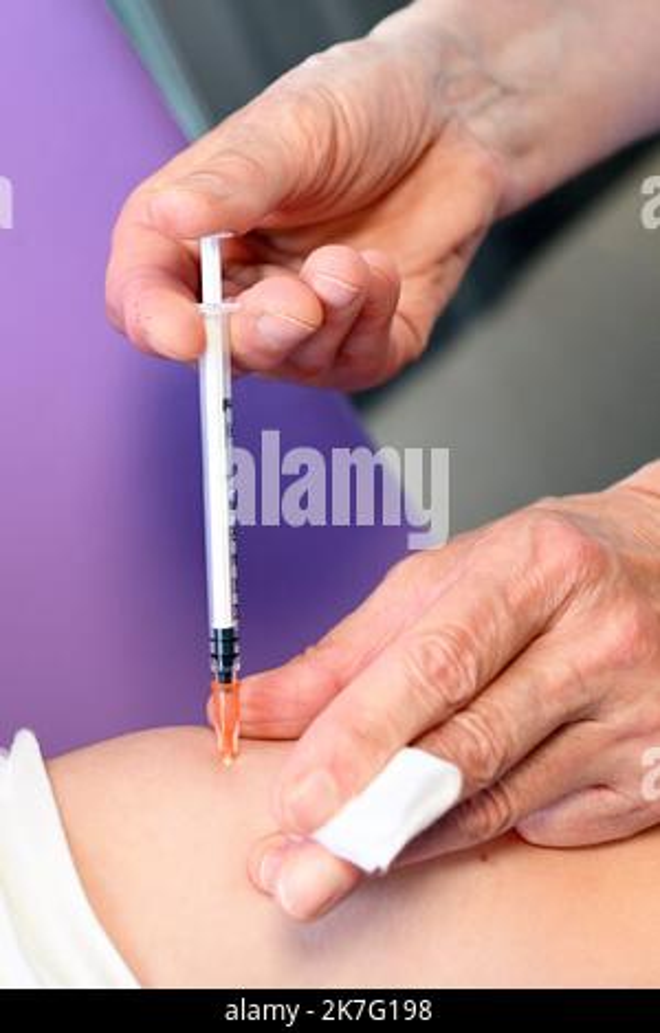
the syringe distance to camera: 549 mm
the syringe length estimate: 120 mm
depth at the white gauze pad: 459 mm
